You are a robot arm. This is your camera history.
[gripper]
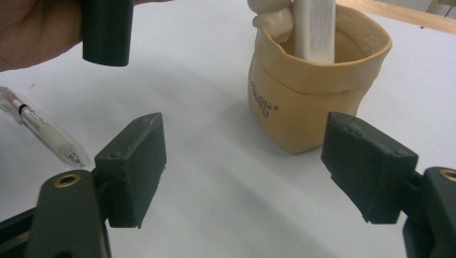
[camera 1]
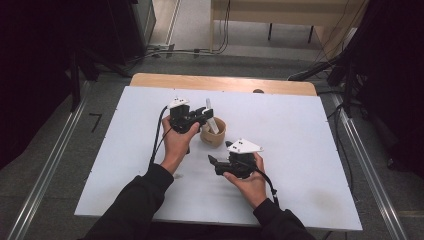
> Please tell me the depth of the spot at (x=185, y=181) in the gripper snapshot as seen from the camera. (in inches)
Approx. 6.3 inches.
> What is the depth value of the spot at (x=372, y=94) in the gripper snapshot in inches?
Approx. 8.1 inches.
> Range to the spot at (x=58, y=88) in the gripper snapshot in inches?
Approx. 9.1 inches.
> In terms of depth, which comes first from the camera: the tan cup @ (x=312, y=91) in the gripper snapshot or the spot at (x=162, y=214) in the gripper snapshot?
The tan cup @ (x=312, y=91) in the gripper snapshot.
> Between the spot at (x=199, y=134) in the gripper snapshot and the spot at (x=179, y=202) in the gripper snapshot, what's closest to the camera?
The spot at (x=179, y=202) in the gripper snapshot.
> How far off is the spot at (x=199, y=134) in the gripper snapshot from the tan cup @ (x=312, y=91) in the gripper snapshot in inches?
Approx. 3.7 inches.
